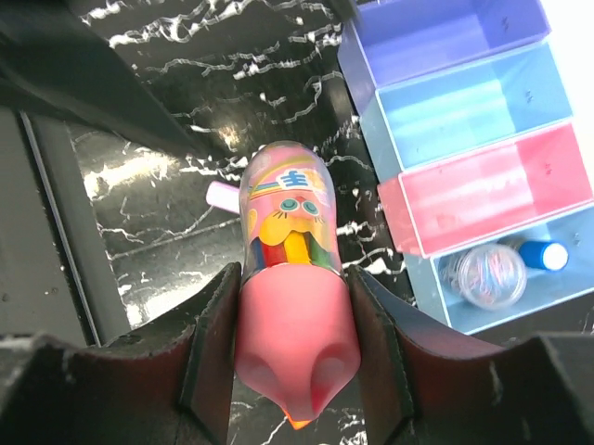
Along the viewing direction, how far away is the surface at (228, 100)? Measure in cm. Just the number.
37.1
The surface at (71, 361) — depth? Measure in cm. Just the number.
4.1
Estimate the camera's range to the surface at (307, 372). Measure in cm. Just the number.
10.4
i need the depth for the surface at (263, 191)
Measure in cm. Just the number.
16.6
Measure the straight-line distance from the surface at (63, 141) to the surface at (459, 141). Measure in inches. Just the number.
16.0
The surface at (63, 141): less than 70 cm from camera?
Yes.
